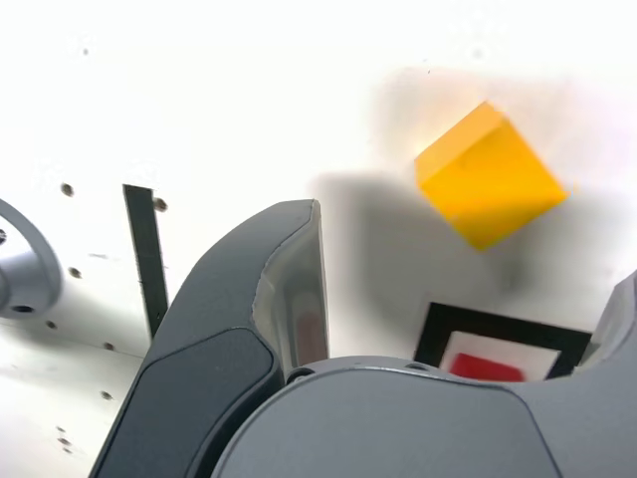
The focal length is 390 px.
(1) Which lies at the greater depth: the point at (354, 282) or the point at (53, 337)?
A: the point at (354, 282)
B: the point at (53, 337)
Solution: B
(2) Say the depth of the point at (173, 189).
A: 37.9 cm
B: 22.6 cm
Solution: B
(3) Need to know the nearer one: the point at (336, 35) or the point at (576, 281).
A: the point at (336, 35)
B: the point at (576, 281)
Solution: A
